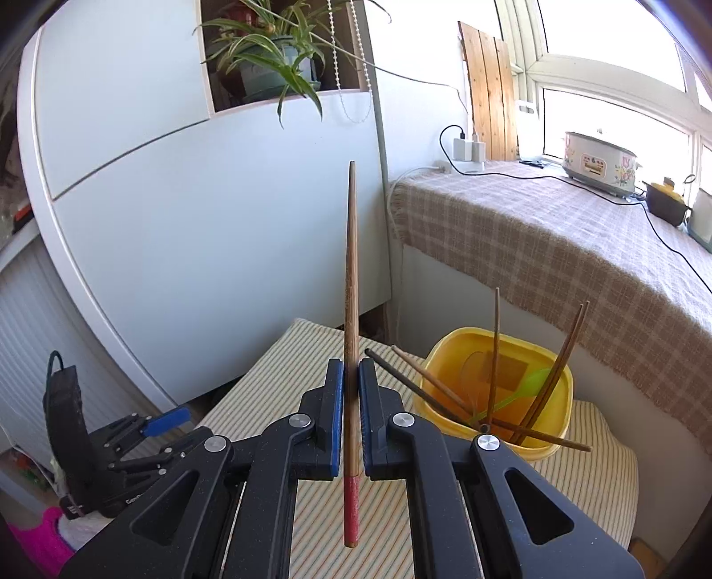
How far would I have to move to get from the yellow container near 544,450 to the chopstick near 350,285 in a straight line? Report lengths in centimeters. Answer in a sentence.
The chopstick near 350,285 lies at a distance from the yellow container near 544,450 of about 18.7 cm.
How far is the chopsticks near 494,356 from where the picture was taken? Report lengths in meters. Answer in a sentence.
The camera is separated from the chopsticks near 494,356 by 0.234 m.
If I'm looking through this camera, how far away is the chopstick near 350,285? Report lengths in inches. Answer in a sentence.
The distance between the lens and the chopstick near 350,285 is 5.4 in.
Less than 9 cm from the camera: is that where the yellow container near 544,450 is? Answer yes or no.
No
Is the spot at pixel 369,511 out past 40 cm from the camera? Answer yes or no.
No
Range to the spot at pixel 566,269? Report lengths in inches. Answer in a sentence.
The range from the camera to the spot at pixel 566,269 is 10.8 in.
